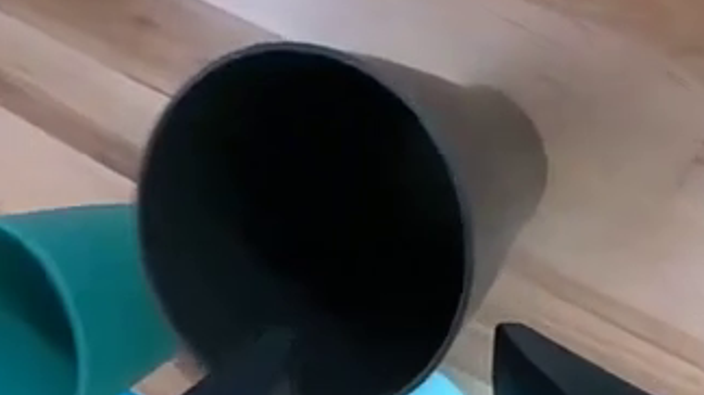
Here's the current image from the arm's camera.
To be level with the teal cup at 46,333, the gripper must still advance 15.7 centimeters.
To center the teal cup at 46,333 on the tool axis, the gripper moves 12.8 centimeters left and 8.2 centimeters down.
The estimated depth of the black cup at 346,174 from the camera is 24.3 centimeters.
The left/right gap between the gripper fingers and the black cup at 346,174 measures 0.7 centimeters left.
